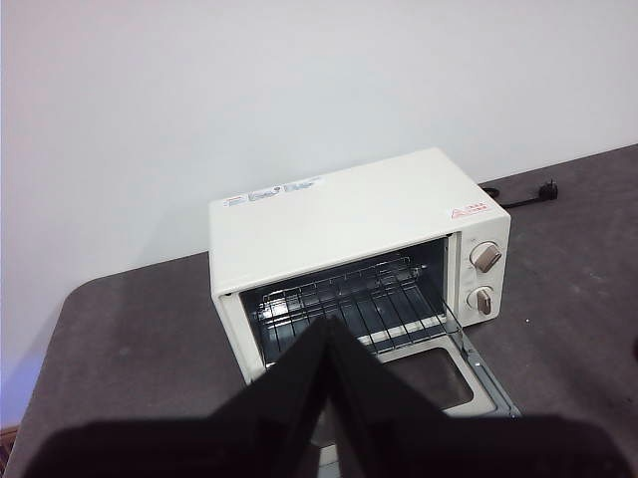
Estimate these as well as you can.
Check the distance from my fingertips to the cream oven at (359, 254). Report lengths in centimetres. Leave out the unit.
39.5

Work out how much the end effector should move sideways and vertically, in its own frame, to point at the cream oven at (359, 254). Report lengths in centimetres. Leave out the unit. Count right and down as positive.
3.6, 12.6

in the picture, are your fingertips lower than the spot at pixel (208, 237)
yes

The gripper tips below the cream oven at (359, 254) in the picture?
yes

